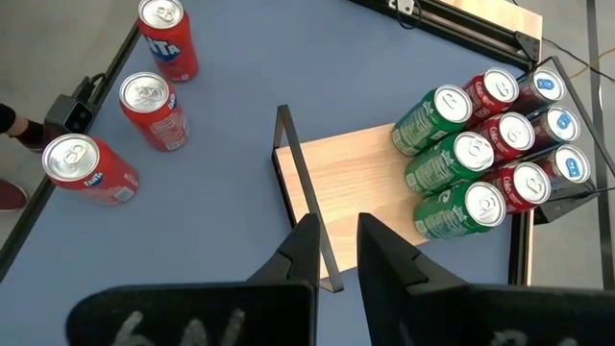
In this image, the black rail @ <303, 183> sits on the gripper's left.
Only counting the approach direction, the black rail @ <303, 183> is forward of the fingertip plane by 20.1 centimeters.
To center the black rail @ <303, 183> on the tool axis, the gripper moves 2.0 centimeters to the left and 6.5 centimeters down.
